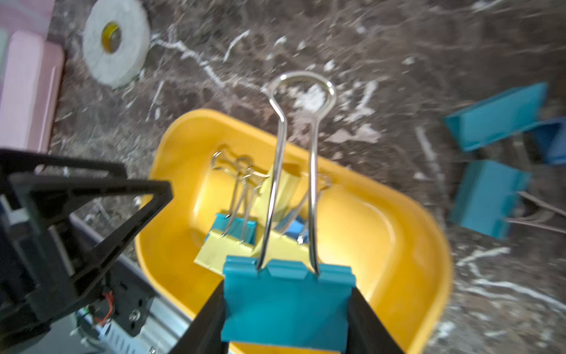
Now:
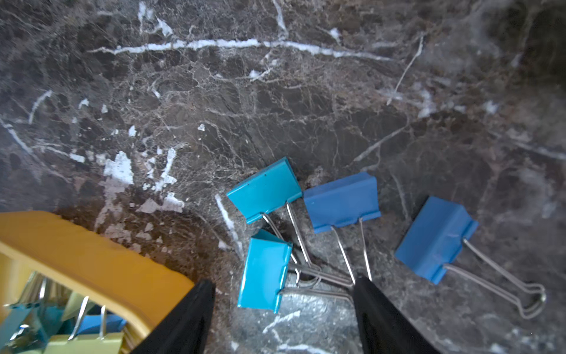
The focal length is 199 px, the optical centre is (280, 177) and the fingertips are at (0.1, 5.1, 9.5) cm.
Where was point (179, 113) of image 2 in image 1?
[384, 47]
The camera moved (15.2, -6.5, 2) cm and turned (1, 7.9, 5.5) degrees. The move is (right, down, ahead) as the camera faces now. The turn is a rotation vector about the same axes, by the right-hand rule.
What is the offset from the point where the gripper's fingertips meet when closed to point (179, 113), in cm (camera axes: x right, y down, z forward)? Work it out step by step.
Same point in image 1: (384, 47)
Lens distortion: small
Without the rotation = (384, 47) rotated by (-1, -7.9, -5.5) degrees = (339, 51)
Disparity in x = 339 − 179 = 160 px
Pixels from centre = 339 − 280 = 59 px
Depth = (focal length × move right − pixels from centre × move ahead) ÷ disparity = (199 × 15.2 − 59 × 2) ÷ 160 = (3024.8 − 118) ÷ 160 = 2906.8 ÷ 160 = 18.2 cm
Right of the camera ≈ -9.3 cm
Down from the camera ≈ -5.5 cm
Offset = (right, down, depth) − fingertips = (-9.3, -5.5, 18.2) − (0.1, 5.1, 9.5) = (-9.4, -10.6, 8.7) cm
Would closing now pinch that exact spot? no
